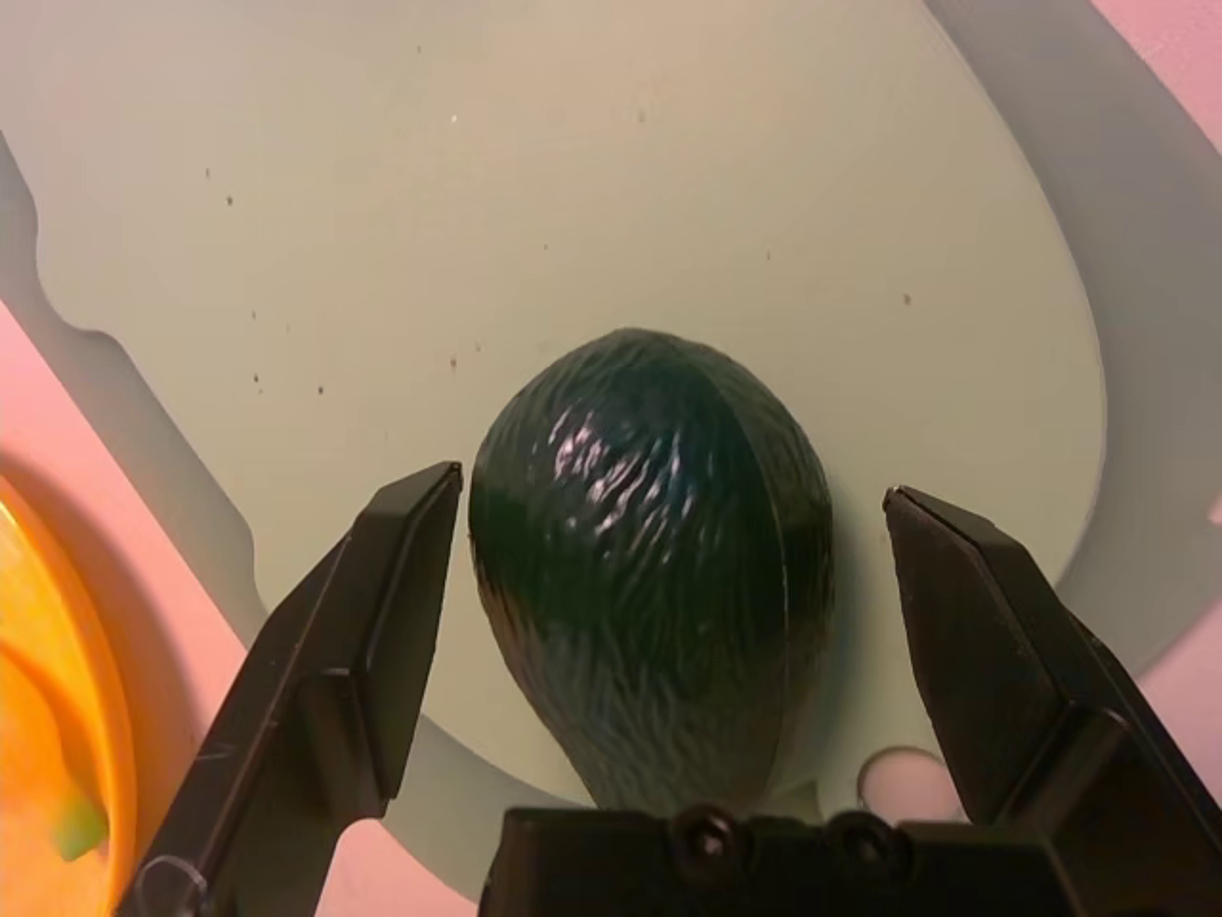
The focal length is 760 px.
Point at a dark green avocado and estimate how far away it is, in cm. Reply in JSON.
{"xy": [652, 505], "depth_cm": 10.1}
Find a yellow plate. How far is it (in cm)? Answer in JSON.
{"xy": [48, 619], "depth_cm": 19.6}
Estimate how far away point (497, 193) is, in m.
0.162
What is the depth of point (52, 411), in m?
0.203
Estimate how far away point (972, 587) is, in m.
0.095
